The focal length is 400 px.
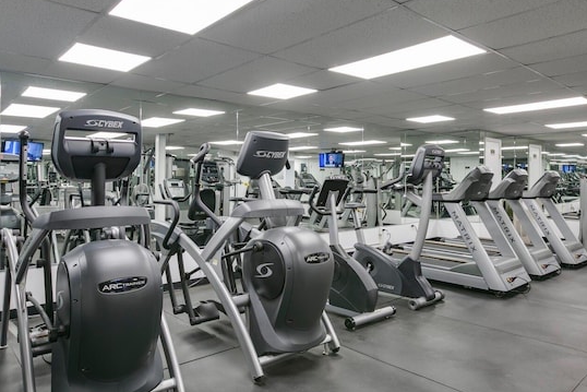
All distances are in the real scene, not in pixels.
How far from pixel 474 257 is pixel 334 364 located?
2579mm

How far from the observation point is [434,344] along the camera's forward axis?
10.1 feet

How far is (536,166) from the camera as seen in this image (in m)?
9.94

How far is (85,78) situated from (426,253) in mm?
4961

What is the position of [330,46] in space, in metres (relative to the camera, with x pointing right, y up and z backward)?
(0.32, 1.30, -3.45)

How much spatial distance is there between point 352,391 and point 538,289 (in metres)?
3.42

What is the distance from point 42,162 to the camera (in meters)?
5.22

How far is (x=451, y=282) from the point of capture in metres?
4.83

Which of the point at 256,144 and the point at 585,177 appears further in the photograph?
the point at 585,177

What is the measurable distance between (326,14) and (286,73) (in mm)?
1571

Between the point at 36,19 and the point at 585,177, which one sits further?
the point at 585,177

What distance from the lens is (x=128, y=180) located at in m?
2.90

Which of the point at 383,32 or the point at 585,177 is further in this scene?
the point at 585,177

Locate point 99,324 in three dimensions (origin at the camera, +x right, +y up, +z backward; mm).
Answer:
(-807, -535, -1702)

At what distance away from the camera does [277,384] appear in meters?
2.45

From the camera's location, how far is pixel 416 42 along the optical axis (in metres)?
3.36

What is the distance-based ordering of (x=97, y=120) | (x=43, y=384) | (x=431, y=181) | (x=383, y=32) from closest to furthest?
(x=97, y=120) → (x=43, y=384) → (x=383, y=32) → (x=431, y=181)

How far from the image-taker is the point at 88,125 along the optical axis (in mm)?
1839

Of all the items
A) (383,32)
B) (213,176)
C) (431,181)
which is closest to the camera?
(383,32)

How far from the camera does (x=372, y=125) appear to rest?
27.1ft

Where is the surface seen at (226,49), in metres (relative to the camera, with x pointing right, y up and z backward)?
(-0.59, 1.30, -3.53)

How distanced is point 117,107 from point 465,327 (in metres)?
4.92

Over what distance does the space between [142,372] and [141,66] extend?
3085mm
